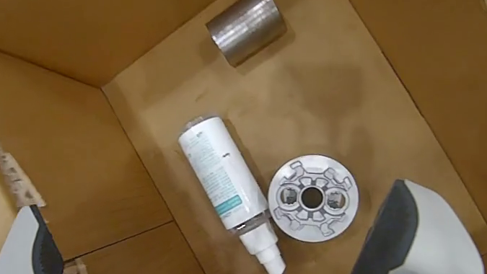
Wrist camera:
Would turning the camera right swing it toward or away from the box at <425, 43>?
toward

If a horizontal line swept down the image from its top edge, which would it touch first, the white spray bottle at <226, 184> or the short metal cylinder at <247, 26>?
the short metal cylinder

